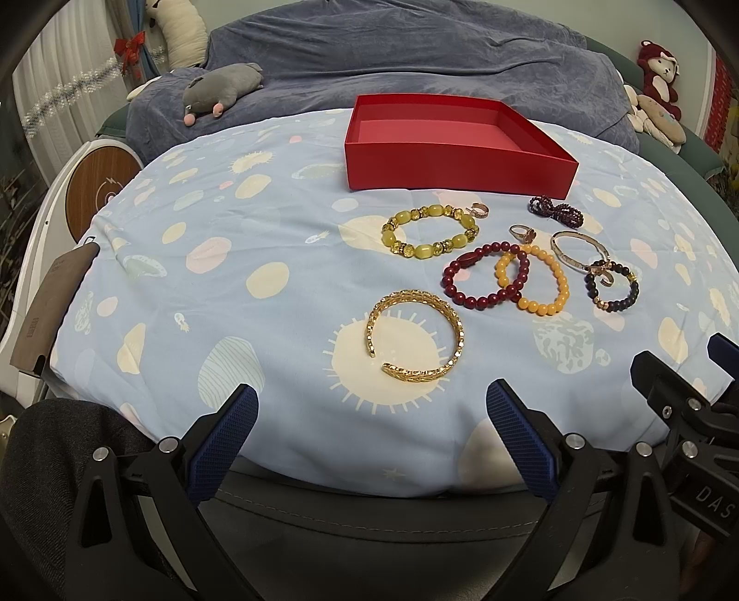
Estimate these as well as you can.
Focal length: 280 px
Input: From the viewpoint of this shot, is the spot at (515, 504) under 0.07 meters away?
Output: No.
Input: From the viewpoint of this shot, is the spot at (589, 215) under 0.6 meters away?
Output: Yes.
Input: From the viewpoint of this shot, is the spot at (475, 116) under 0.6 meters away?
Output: Yes.
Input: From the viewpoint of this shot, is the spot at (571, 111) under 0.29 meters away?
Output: No.
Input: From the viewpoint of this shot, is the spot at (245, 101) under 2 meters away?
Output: Yes.
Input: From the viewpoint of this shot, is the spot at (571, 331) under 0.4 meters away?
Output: Yes.
